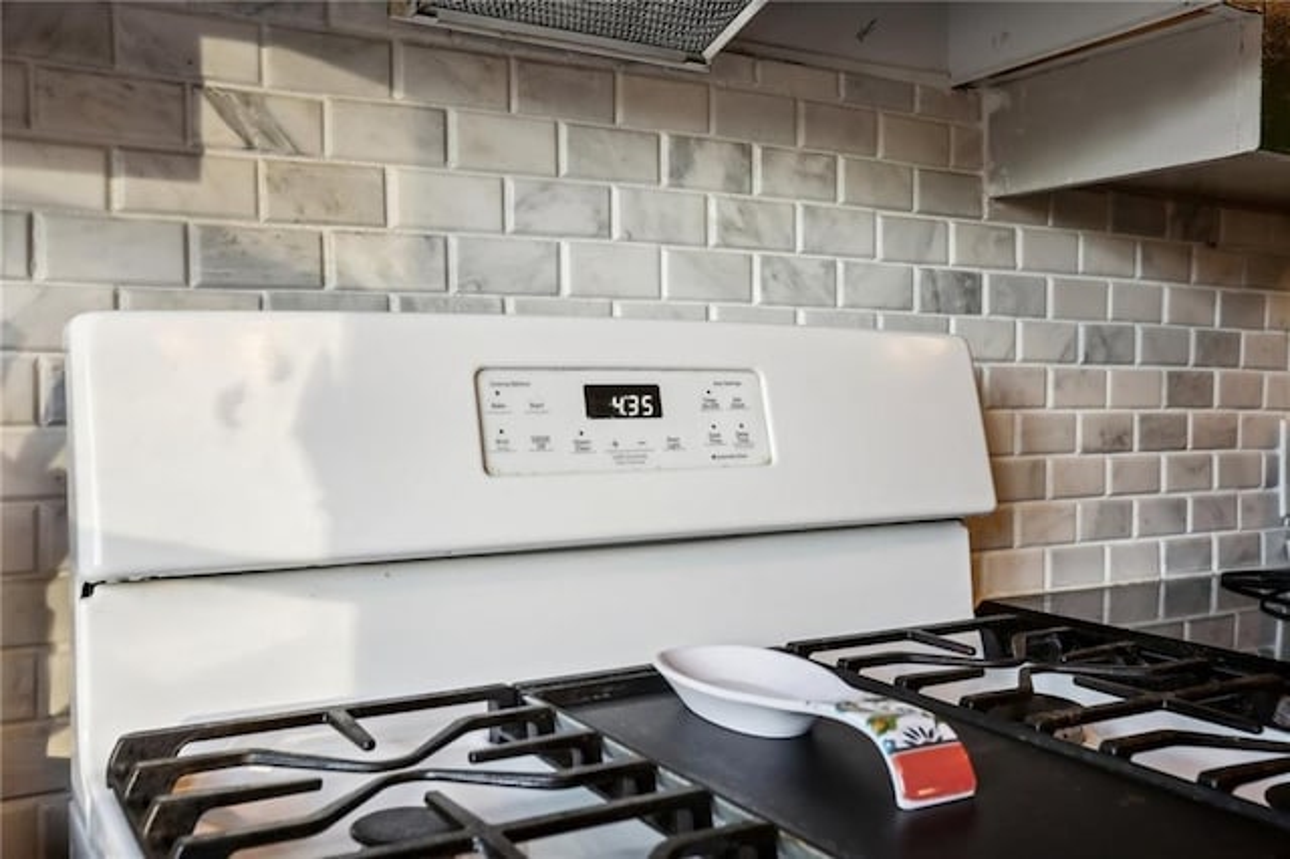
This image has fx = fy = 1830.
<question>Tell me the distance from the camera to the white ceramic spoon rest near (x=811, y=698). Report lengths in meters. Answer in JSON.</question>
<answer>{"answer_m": 1.38}</answer>
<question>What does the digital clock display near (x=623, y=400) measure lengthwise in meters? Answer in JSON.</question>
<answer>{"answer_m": 0.07}</answer>
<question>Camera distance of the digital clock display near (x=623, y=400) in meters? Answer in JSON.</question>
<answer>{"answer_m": 1.58}</answer>
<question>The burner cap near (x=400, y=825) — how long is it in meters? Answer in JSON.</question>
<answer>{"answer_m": 0.07}</answer>
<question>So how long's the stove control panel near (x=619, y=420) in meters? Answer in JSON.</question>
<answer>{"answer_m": 0.24}</answer>
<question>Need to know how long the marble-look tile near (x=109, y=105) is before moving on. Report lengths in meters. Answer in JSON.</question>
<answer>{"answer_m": 0.12}</answer>
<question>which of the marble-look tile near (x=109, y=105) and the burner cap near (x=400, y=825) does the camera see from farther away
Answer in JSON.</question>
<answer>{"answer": "marble-look tile"}</answer>
